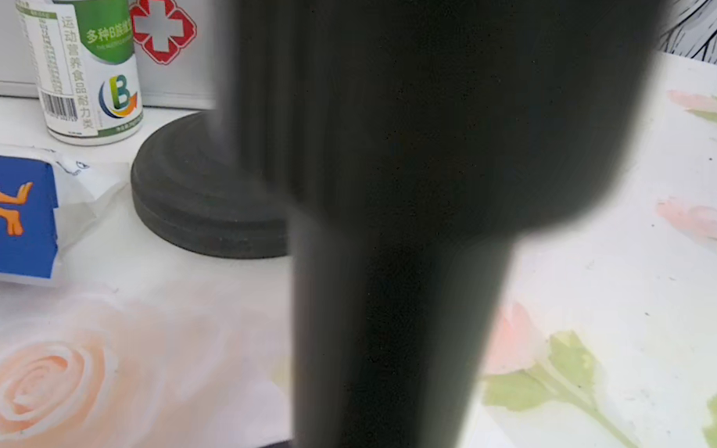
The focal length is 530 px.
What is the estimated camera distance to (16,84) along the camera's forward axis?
0.315m

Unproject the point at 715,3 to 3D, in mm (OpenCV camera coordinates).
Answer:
(368, -212, 553)

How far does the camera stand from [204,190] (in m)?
0.234

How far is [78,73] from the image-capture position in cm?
26.3

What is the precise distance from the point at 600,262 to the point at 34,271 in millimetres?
234

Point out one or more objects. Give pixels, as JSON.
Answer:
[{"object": "slim stand pole", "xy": [385, 390]}]

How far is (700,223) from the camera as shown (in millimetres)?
284

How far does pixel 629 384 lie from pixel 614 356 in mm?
12

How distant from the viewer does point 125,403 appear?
16.5cm

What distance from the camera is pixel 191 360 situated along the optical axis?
0.592 ft

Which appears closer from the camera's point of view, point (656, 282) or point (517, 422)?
point (517, 422)

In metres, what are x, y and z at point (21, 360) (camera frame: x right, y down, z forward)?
(-0.113, 0.043, 0.174)

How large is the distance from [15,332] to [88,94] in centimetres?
13.3

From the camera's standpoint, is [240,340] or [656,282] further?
[656,282]

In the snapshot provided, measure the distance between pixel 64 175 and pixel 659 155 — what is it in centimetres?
34.1

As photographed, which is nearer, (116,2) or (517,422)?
(517,422)

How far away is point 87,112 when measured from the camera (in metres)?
0.275

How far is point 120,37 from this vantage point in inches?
10.60
